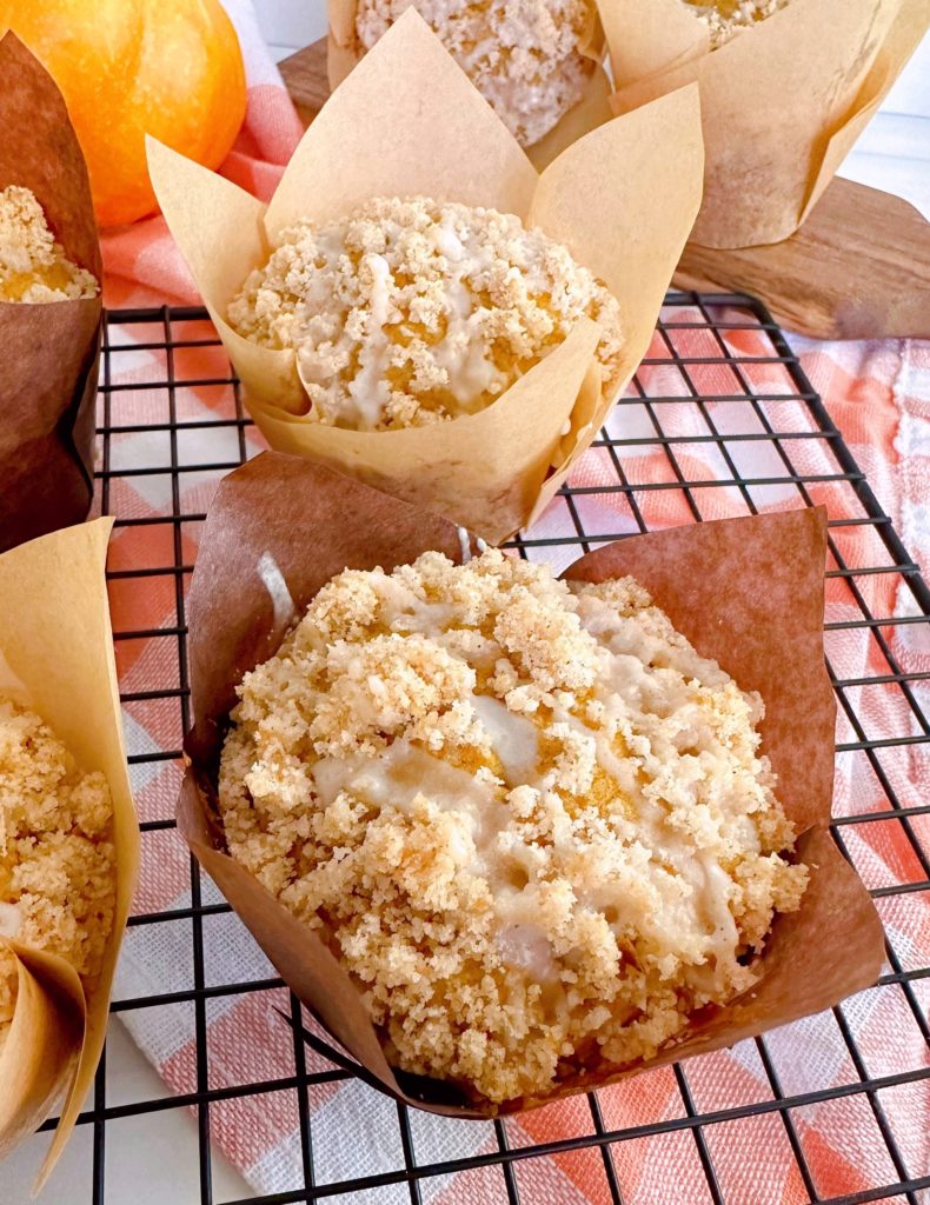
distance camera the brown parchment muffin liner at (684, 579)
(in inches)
The depth is 10.1 inches.

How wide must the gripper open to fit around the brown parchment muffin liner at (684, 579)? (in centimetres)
10.5 centimetres, roughly.

